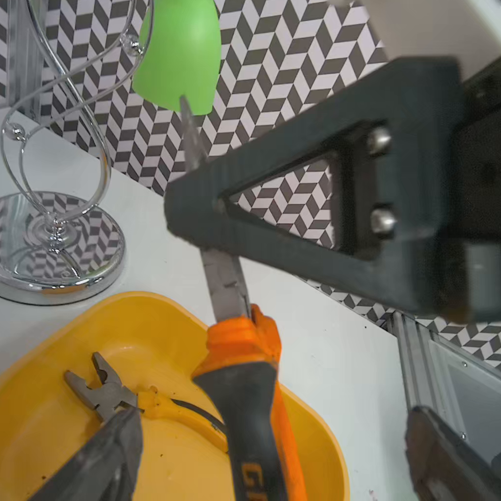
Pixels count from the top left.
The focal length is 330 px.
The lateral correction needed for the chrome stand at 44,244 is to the left.
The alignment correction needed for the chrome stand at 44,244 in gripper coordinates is 22.2 cm left and 7.9 cm down.
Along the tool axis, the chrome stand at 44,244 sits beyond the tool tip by 23.4 cm.
